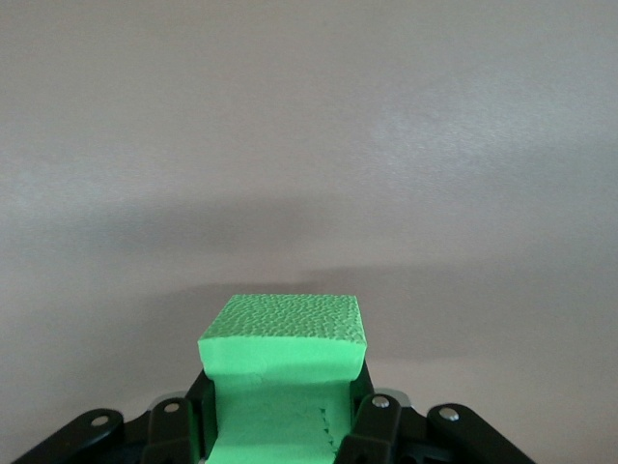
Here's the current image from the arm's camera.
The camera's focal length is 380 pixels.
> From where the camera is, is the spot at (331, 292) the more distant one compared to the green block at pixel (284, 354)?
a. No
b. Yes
b
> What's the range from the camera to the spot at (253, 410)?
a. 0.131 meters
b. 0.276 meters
a
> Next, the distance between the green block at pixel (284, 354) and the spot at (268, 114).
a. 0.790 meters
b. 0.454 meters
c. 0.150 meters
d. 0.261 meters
c
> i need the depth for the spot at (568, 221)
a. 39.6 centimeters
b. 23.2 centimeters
b
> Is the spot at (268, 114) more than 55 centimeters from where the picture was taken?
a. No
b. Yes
a
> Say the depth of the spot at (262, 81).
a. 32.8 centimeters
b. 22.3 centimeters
b
